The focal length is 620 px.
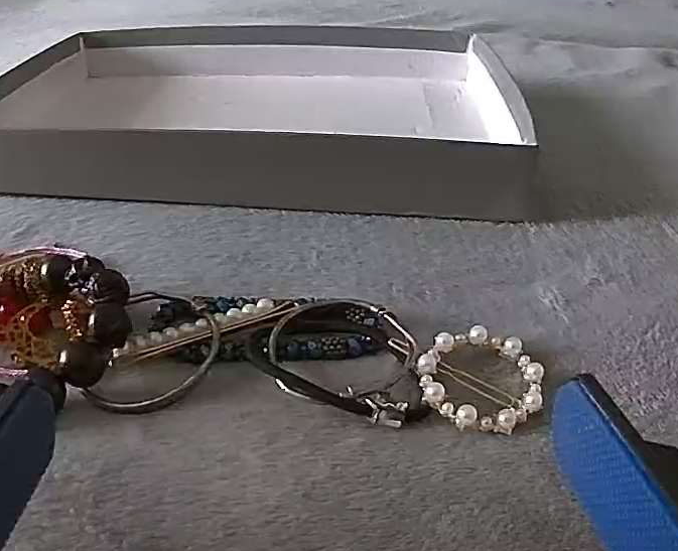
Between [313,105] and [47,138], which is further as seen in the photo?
[313,105]

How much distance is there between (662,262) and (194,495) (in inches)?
8.05

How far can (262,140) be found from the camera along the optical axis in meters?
0.250

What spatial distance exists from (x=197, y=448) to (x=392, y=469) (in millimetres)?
52

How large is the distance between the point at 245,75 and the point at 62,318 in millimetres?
271

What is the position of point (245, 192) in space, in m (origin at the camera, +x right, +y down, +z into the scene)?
(-0.041, -0.036, 0.266)

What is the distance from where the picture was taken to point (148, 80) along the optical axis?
0.416m

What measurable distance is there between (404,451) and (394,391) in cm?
2.4

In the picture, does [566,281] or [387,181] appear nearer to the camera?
[566,281]

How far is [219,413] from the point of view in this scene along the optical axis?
17.4cm

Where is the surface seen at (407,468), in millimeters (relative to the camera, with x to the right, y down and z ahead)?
(19, 52, 159)

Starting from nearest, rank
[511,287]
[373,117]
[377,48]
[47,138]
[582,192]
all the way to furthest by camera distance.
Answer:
[511,287] → [47,138] → [582,192] → [373,117] → [377,48]

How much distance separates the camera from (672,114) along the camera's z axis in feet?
1.280

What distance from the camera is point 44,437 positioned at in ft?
0.339

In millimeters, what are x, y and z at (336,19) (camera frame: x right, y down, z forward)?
(0, -254, 582)

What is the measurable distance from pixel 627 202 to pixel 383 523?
213 millimetres

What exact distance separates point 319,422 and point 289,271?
78 millimetres

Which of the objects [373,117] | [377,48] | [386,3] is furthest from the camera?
[386,3]

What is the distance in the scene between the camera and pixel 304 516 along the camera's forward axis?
0.146 m

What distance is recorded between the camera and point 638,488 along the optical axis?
0.265 feet

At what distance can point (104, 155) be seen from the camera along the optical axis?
0.258 m

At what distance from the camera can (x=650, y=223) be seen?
0.266 m

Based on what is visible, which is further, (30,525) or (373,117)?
(373,117)
